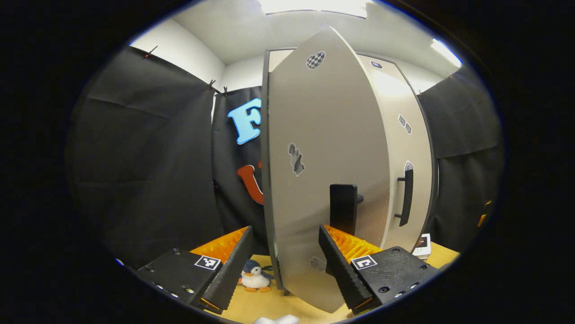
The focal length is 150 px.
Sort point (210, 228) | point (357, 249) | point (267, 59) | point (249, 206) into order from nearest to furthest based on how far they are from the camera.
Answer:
point (357, 249) → point (267, 59) → point (210, 228) → point (249, 206)

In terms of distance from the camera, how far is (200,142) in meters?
0.74

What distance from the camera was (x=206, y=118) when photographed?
2.609ft

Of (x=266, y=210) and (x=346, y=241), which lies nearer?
(x=346, y=241)

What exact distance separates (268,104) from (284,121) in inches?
3.71

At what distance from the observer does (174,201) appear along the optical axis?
53.1cm

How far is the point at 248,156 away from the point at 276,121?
625 mm

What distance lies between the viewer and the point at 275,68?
0.31m

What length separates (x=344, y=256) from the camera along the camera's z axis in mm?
76

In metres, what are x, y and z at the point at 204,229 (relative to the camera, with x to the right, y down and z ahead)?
(-0.487, 0.438, 0.660)

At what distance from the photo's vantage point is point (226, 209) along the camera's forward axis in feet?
2.84

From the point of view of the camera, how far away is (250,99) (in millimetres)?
910

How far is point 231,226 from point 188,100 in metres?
0.97

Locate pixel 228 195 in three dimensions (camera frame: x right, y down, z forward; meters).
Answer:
(-0.382, 0.235, 0.870)

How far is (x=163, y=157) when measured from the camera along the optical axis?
497 millimetres

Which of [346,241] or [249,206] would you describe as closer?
[346,241]

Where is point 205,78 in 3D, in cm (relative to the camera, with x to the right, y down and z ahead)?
(-87.1, -103.1, 109.4)

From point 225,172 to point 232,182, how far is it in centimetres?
8.5

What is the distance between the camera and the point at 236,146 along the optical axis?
0.90 metres

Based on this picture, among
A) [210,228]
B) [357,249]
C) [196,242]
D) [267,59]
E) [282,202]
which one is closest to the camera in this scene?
[357,249]

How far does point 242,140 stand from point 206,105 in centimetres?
38.2

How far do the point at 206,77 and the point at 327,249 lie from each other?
1779mm

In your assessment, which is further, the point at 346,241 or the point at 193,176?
the point at 193,176
